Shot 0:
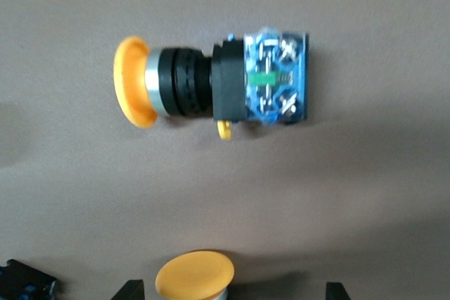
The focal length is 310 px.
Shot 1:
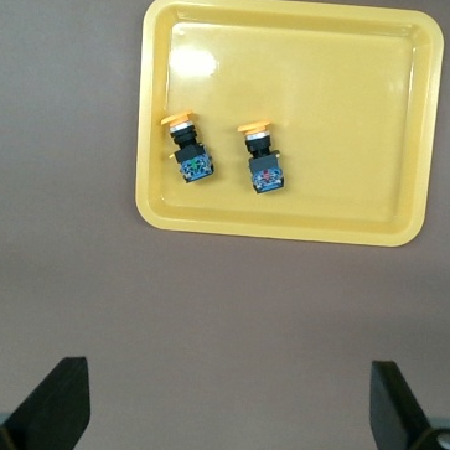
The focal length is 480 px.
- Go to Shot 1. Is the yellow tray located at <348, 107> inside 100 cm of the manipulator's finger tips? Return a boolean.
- true
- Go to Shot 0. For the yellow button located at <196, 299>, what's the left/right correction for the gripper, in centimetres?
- That's 1.8 cm to the left.
